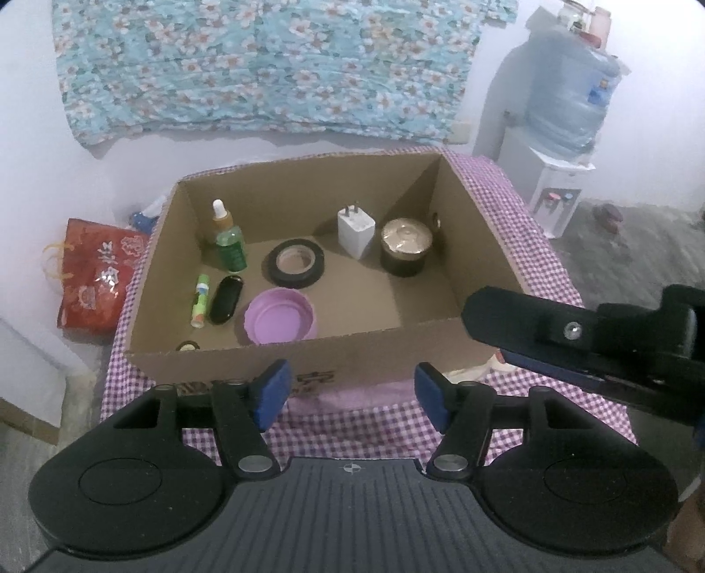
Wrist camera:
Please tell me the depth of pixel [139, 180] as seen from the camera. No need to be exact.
approx. 893 mm

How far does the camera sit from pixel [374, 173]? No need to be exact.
approx. 350 mm

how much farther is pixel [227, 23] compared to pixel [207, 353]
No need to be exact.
approx. 380 mm

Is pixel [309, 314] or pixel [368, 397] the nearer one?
pixel [368, 397]

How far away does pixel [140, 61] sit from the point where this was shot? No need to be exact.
approx. 582 mm

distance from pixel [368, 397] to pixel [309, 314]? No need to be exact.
approx. 101 mm

